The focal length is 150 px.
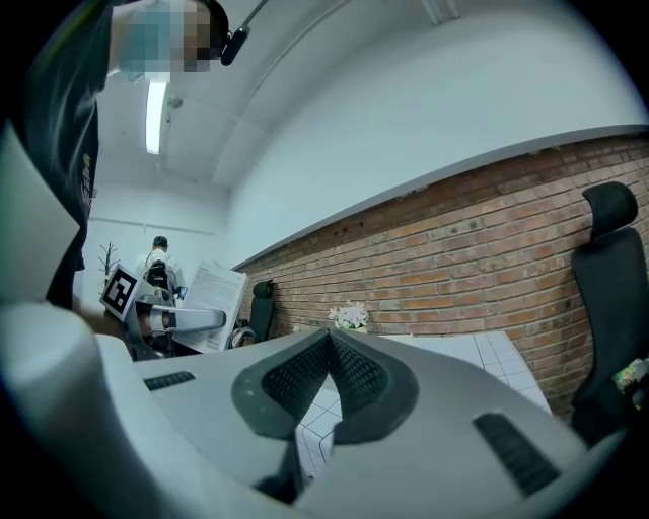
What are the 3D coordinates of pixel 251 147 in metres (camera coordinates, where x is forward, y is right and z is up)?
(2.142, -1.272, 1.869)

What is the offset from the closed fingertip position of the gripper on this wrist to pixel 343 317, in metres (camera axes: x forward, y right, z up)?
(0.577, 0.086, -0.233)

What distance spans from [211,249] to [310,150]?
2744mm

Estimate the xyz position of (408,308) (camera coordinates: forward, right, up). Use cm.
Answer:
(66.1, 39.0, -24.9)

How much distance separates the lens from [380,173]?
25.90 inches

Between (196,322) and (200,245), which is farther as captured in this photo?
(200,245)

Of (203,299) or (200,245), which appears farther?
(200,245)

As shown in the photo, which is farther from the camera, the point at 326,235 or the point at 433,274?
the point at 326,235

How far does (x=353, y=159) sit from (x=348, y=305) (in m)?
0.812

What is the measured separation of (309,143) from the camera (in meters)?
1.080

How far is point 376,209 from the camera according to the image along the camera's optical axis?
813 mm

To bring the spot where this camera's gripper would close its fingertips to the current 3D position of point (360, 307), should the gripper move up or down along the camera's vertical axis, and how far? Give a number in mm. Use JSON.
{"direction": "down", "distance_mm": 213}

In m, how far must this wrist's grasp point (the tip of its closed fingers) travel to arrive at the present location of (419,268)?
0.693

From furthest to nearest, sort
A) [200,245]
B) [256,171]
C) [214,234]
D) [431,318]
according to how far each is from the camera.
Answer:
[214,234]
[200,245]
[256,171]
[431,318]

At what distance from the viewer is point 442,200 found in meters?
0.580

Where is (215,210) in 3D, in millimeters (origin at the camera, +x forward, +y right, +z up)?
(2780, -2365, 989)

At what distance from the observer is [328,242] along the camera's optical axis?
1049 millimetres

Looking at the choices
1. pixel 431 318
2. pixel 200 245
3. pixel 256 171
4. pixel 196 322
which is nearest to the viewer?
pixel 196 322

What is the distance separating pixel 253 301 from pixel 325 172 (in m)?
1.499

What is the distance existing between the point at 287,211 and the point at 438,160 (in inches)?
41.33

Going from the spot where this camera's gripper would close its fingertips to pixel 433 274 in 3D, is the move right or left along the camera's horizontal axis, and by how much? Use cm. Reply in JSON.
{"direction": "right", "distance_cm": 48.3}

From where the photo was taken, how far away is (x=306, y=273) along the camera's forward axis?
118.1 cm

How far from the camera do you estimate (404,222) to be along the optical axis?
27.83 inches

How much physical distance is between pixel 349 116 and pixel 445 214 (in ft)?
2.895

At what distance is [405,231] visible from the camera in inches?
27.64

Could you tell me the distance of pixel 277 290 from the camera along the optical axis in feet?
4.846
